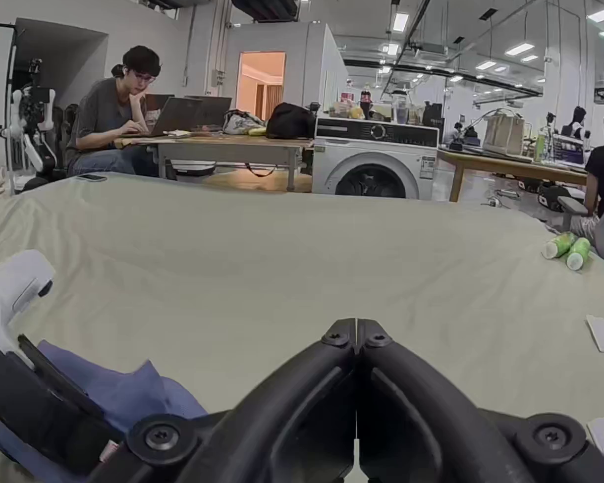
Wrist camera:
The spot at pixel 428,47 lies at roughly 5.961 m from the camera.
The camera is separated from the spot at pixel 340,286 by 0.441 m.
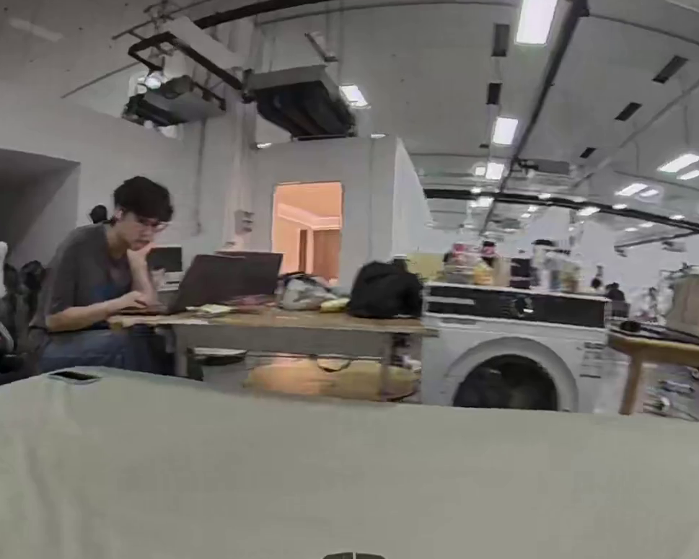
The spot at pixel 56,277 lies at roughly 1.244 m from the camera.
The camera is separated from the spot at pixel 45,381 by 0.912 m.
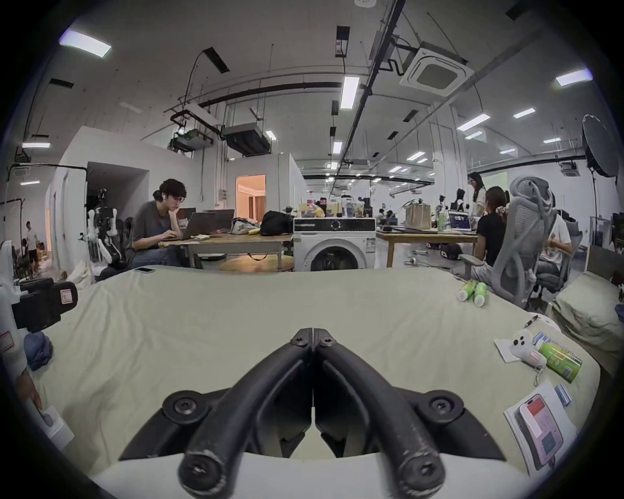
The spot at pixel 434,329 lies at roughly 0.383 m from the camera.
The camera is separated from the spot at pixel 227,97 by 2.938 m.
